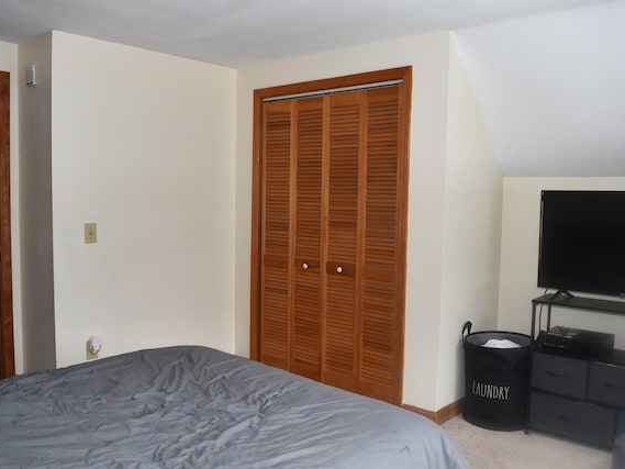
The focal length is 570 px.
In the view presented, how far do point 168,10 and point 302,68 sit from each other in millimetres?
1175

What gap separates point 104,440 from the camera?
1.74 m

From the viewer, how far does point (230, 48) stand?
3643 millimetres

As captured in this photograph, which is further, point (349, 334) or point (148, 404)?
point (349, 334)

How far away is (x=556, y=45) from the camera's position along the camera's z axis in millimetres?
2864

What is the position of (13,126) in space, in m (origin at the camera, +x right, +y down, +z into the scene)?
(-1.88, -0.68, 3.62)

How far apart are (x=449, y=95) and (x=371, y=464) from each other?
2.18 meters

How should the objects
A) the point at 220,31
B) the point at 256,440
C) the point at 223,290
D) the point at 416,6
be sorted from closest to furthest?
the point at 256,440 < the point at 416,6 < the point at 220,31 < the point at 223,290

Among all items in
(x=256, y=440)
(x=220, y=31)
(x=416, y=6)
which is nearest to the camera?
(x=256, y=440)

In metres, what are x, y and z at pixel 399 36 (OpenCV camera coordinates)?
(0.50, -1.14, 3.29)

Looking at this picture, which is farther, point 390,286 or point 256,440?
point 390,286

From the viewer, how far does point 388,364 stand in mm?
3482

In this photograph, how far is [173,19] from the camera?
301cm

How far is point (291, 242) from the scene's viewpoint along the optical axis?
397cm

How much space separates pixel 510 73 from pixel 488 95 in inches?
8.9

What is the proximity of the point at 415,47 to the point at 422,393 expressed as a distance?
6.57ft

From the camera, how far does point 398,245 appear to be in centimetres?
338

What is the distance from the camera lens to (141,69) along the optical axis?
3705 millimetres

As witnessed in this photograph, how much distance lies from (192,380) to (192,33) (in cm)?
201

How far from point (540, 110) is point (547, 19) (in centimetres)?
60

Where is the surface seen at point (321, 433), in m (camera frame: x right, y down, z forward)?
(0.03, 0.62, 1.79)

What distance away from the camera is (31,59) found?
11.5ft

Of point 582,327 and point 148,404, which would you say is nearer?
point 148,404
